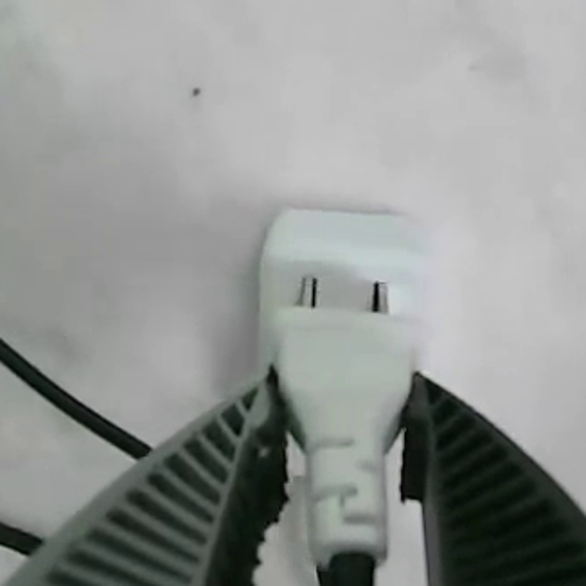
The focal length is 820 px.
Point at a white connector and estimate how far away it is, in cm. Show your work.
Location: (340, 349)
Edges: (279, 389), (408, 389)
Size in pixels = 408 - 279 = 129 px
True size: about 1.9 cm
Distance = focal length * true size / size in pixels = 820 * 1.9 / 129 = 12.1 cm
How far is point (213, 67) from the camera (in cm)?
13.5
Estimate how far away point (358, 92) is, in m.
0.135
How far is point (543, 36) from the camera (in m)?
0.131
